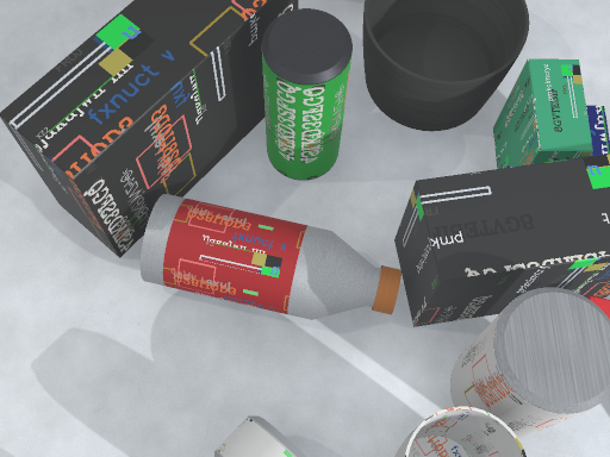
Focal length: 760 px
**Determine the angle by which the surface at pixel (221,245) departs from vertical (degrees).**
79

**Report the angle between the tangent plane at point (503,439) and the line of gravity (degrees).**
0

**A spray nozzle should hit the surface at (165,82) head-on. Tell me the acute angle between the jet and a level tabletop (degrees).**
90

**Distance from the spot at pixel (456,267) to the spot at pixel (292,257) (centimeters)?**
10.2

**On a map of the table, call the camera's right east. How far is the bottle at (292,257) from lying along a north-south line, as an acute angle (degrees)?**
80

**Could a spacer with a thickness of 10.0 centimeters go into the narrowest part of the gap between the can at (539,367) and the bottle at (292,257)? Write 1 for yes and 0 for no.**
0

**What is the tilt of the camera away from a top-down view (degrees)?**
22

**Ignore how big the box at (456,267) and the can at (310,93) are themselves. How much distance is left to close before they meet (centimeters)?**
6.9

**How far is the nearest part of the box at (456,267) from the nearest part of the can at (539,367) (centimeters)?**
1.7

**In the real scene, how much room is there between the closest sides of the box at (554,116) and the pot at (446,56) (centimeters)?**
0.8

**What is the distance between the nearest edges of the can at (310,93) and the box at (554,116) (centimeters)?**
11.7

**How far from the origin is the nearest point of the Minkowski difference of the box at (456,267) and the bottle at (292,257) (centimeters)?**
0.6

